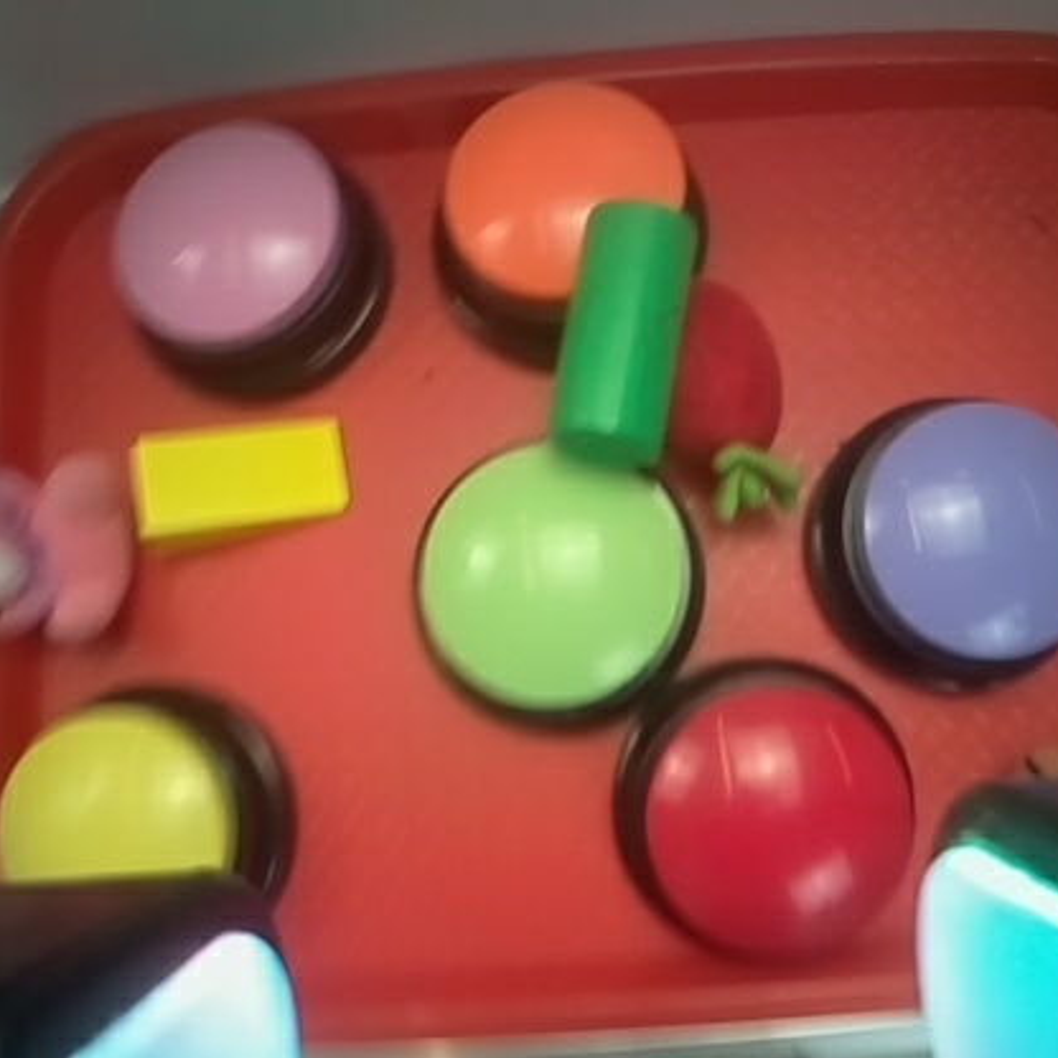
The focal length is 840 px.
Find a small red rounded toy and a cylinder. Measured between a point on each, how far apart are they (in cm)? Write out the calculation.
Small red rounded toy: at (723, 367), depth ≈ 22.0 cm
Cylinder: at (621, 331), depth ≈ 20.3 cm
Offset in the image plane ≈ 2.7 cm
Depth offset = 22.0 − 20.3 = 1.7 cm
Distance = √(offset in the image plane² + depth offset²) = √(2.7² + 1.7²) = 3.2 cm
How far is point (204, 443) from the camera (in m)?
0.253
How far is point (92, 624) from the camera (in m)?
0.247
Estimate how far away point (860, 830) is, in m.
0.225
